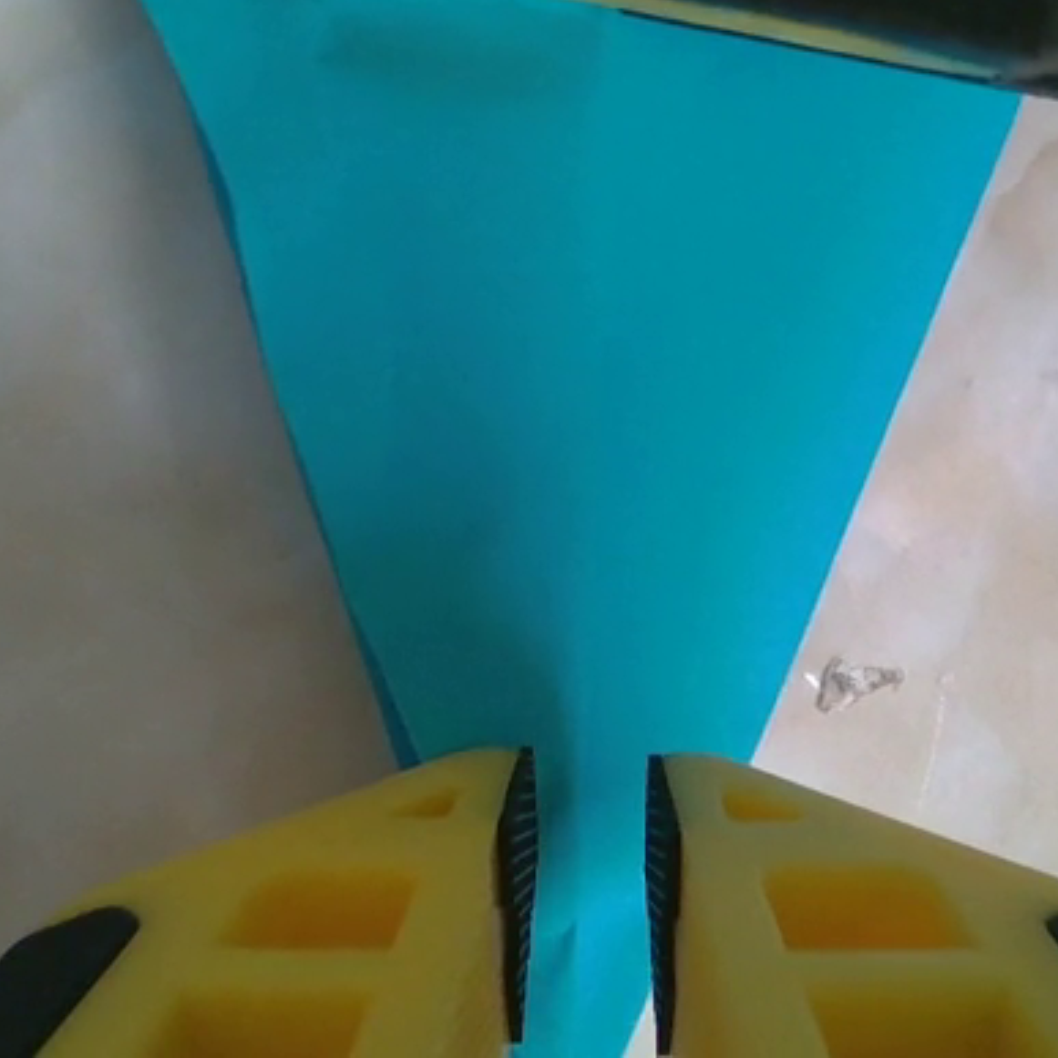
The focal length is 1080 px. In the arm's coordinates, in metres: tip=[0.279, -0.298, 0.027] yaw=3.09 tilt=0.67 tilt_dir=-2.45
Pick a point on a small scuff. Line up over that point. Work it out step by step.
Small scuff: pixel (848, 682)
Where the gripper would land: (533, 763)
Offset right in the image ≈ 0.042 m
Offset up in the image ≈ 0.002 m
Image right, in the arm's axes = (cos(yaw), sin(yaw)) = (cos(3.09), sin(3.09)) = (-0.999, 0.052)
Image up, in the arm's axes = (-sin(yaw), cos(yaw)) = (-0.052, -0.999)
Move = offset right × image right + offset up × image up = 0.042 × (-0.999, 0.052) + 0.002 × (-0.052, -0.999) = (-0.042, 0.000) m
Target = tip + move = (0.279, -0.298) + (-0.042, 0.000) = (0.237, -0.298) m
Length of the move = √((-0.042)² + 0.000²) = 0.042 m
Lined up to begin with (within 0.02 m)? 0.042 ≥ 0.02, so no
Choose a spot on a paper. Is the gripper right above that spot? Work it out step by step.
Paper: pixel (597, 272)
Where the gripper would land: (533, 763)
Offset right in the image ≈ 0.006 m
Offset up in the image ≈ 0.047 m
Image right, in the arm's axes = (cos(yaw), sin(yaw)) = (cos(3.09), sin(3.09)) = (-0.999, 0.052)
Image up, in the arm's axes = (-sin(yaw), cos(yaw)) = (-0.052, -0.999)
Move = offset right × image right + offset up × image up = 0.006 × (-0.999, 0.052) + 0.047 × (-0.052, -0.999) = (-0.008, -0.047) m
Target = tip + move = (0.279, -0.298) + (-0.008, -0.047) = (0.271, -0.345) m
Length of the move = √((-0.008)² + (-0.047)²) = 0.048 m
Lined up (within 0.02 m)? 0.048 ≥ 0.02, so no
